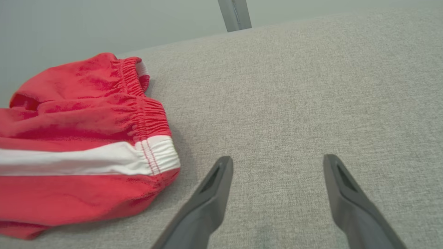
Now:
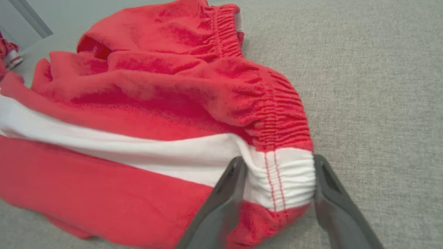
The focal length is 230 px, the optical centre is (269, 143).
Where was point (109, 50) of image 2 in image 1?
[38, 102]
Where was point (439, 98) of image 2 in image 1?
[272, 101]
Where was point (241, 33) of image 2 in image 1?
[147, 76]
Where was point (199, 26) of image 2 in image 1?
[110, 75]
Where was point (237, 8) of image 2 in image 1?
[138, 59]
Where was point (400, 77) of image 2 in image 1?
[252, 91]
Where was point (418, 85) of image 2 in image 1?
[261, 95]
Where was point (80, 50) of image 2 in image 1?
[13, 105]
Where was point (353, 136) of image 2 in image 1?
[217, 133]
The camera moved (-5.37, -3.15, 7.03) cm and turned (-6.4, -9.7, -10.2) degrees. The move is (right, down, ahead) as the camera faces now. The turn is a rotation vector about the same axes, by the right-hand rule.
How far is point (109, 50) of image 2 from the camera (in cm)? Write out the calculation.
In image 1: (38, 102)
Lens distortion: too large to triangulate
Depth ≈ 18.6 cm
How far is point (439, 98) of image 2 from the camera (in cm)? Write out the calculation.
In image 1: (272, 101)
Lens distortion: small
Corrected for the turn = (272, 101) rotated by (6.4, 9.7, 10.2) degrees = (322, 78)
Disparity in x = 322 - 439 = -117 px
Pixels from centre = 322 - 269 = 53 px
Depth = (focal length * move right - pixels from centre * move ahead) / disparity = (230 * (-5.37) - 53 * 7.03) / (-117) = (-1235.1 - 372.59) / (-117) = -1607.69 / (-117) = 13.7 cm
